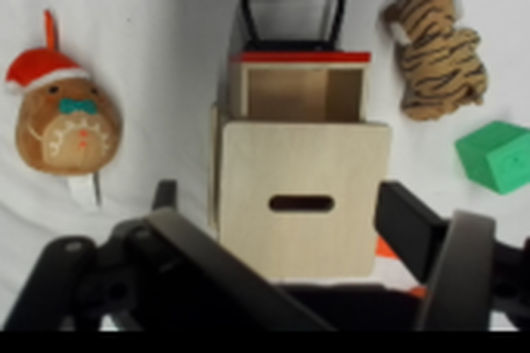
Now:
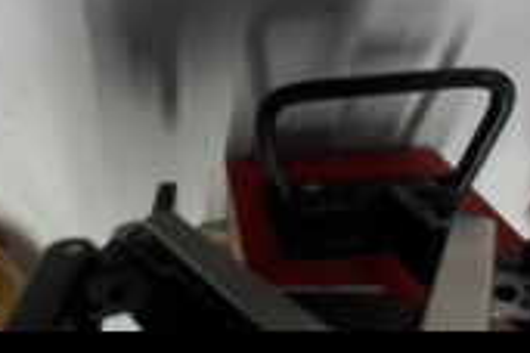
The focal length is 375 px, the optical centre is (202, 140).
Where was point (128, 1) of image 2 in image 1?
out of view
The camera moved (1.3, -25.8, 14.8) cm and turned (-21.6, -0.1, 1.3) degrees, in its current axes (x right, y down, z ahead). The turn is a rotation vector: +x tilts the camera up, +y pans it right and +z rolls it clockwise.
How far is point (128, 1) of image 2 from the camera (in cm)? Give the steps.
In image 1: out of view, so can't triangulate
Estimated depth ~ 16.1 cm
